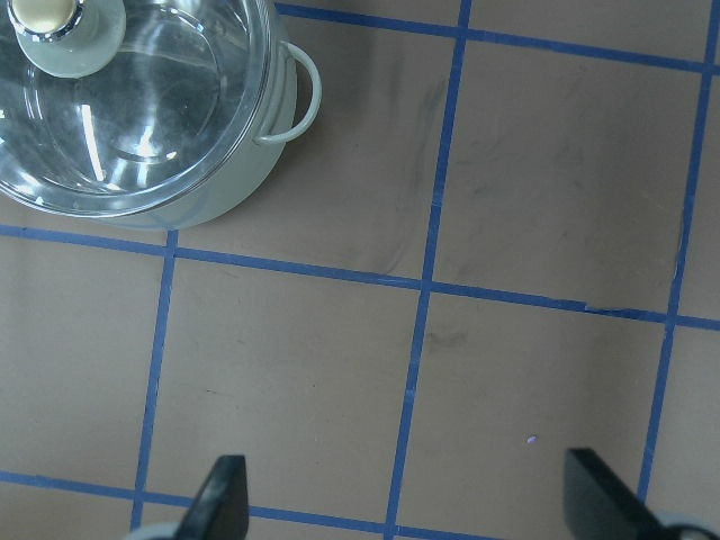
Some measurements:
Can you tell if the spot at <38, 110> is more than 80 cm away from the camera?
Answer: No.
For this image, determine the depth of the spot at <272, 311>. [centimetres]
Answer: 49.3 cm.
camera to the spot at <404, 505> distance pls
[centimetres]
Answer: 50.1 cm.
